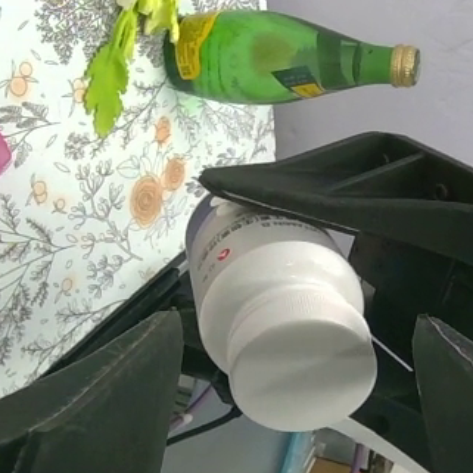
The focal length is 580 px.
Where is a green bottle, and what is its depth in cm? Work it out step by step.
Pixel: (230, 55)
Opposite edges: (165, 57), (419, 57)
Apparent size = 419 - 165 = 254 px
Real size ≈ 18.7 cm
Distance from the camera = focal length · real size / apparent size = 580 · 18.7 / 254 = 42.7 cm
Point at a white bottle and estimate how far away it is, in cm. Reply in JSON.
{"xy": [276, 291], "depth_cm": 15.4}
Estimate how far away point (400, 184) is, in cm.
20.4
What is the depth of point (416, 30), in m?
0.569
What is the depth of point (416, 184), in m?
0.208
